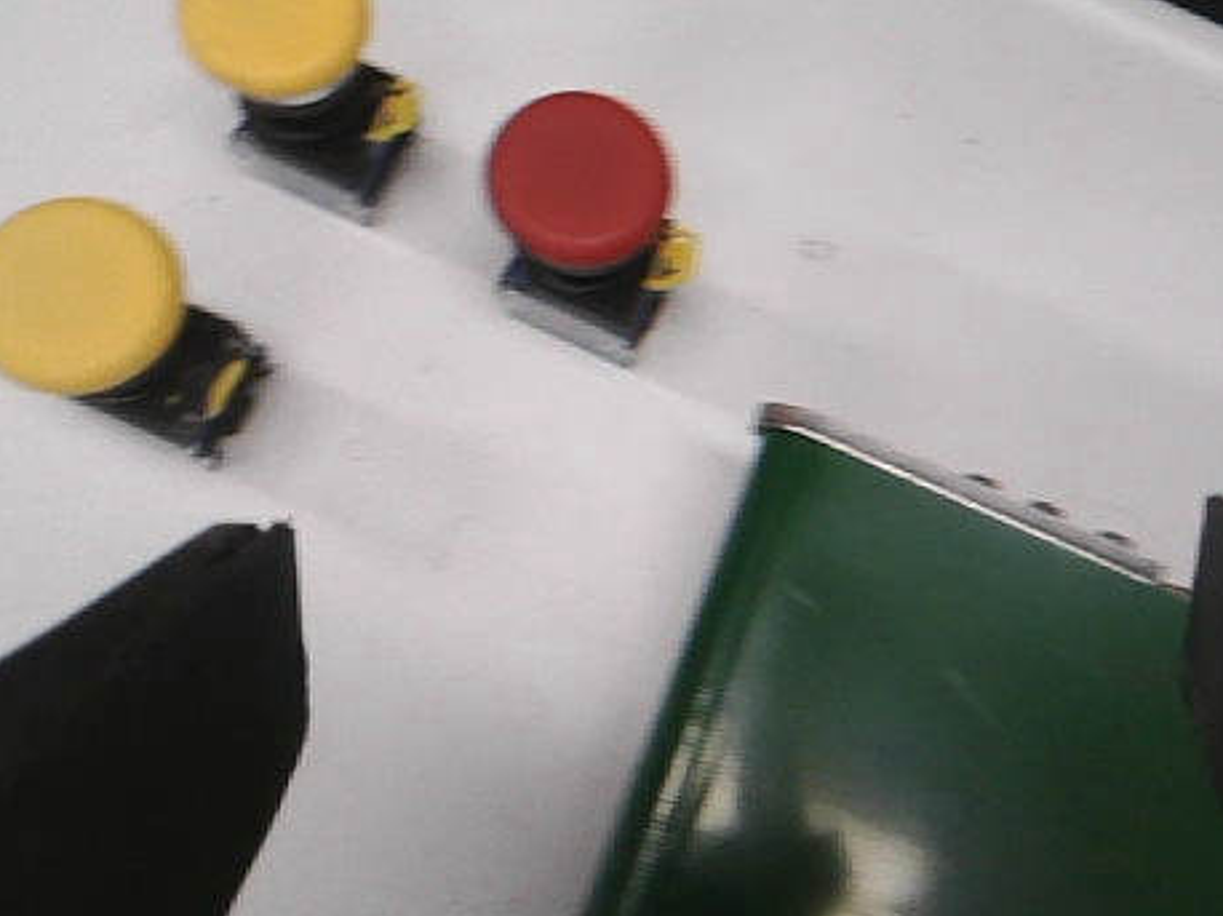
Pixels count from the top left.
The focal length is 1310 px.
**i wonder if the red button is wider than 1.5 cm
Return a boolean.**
True

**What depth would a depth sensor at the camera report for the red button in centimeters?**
26.2 cm.

